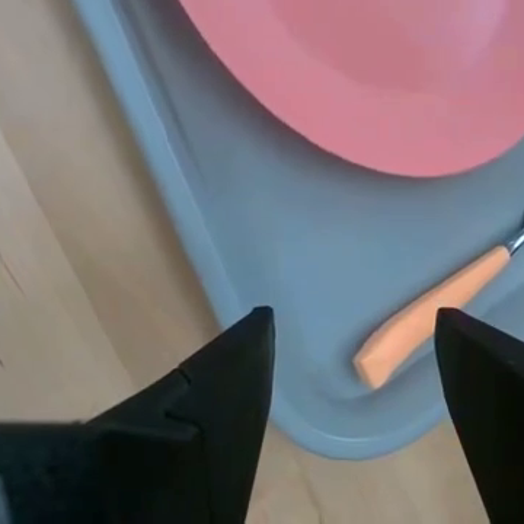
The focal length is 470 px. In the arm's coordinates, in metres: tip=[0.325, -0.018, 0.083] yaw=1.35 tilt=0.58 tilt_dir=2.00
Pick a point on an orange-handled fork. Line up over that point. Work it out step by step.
Orange-handled fork: pixel (467, 297)
Spot straight below the gripper: (227, 303)
Offset right in the picture: about 0.127 m
Offset up in the picture: about -0.002 m
Picture right, in the arm's axes = (cos(yaw), sin(yaw)) = (cos(1.35), sin(1.35)) = (0.219, 0.976)
Picture up, in the arm's axes = (-sin(yaw), cos(yaw)) = (-0.976, 0.219)
Move = offset right * picture right + offset up * picture up = 0.127 * (0.219, 0.976) + (-0.002) * (-0.976, 0.219) = (0.030, 0.124) m
New position = tip + move = (0.325, -0.018) + (0.030, 0.124) = (0.355, 0.106) m
Length of the move = sqrt(0.030^2 + 0.124^2) = 0.128 m
Lined up before moving (within 0.02 m)? 0.128 >= 0.02, so no
